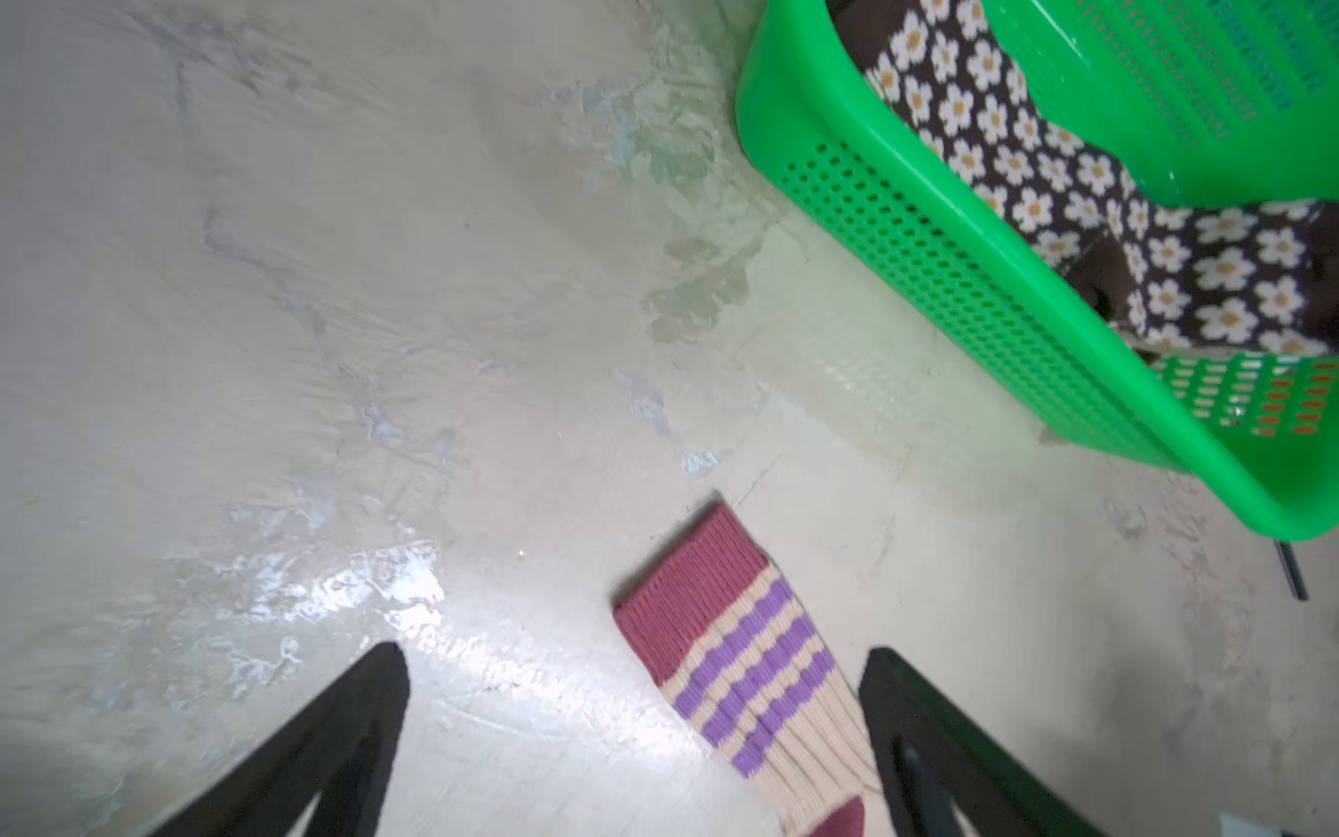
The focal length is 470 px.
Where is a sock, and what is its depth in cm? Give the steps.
Position in the image: (713, 620)
Edges: (706, 738), (823, 643)
Size in pixels = √((823 - 706)² + (738 - 643)²) = 151 px
True size ≈ 7.4 cm
Distance from the camera = focal length · true size / size in pixels = 470 · 7.4 / 151 = 23.0 cm
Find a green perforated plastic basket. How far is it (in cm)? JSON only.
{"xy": [1192, 85], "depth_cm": 28.1}
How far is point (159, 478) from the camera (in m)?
0.167
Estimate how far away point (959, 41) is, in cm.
22.0
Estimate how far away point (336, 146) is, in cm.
18.3
